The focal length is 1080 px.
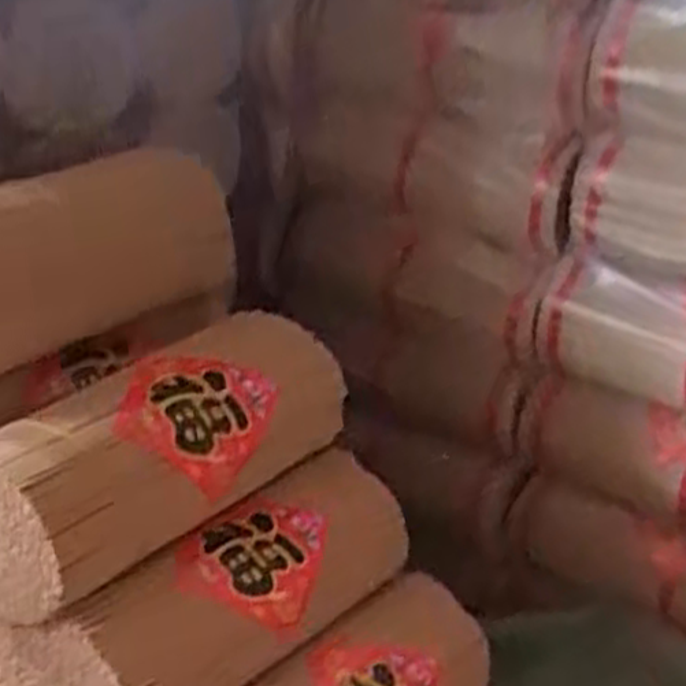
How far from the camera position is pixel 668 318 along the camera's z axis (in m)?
0.947

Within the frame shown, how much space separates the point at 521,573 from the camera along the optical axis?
3.667ft

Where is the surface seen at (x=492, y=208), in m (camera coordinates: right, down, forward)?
(0.141, -0.126, 1.046)

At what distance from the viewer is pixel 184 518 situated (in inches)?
30.24

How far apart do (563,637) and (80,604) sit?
1.833ft

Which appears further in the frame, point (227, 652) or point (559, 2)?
point (559, 2)

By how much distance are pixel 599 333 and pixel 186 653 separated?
1.584 feet

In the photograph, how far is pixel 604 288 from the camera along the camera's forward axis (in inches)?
38.76

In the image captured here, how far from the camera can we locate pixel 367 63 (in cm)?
128.3

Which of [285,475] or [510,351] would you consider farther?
[510,351]

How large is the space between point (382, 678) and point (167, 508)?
223mm

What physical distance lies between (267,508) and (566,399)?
0.358m

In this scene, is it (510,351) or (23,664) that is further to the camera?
(510,351)

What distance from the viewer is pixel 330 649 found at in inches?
32.65

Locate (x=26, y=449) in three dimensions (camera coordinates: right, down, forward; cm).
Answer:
(-21.1, 7.1, 70.4)

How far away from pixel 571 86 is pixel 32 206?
48.5 cm

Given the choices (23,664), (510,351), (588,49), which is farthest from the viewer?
(510,351)

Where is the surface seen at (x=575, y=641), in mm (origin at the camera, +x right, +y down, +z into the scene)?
(233, 299, 1076)

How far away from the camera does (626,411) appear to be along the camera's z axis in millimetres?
1014

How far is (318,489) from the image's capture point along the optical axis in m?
0.896

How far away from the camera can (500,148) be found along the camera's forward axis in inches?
39.68

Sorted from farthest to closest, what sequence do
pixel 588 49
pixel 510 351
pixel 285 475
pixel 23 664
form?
pixel 510 351
pixel 588 49
pixel 285 475
pixel 23 664

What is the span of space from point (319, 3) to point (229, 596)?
2.175 ft
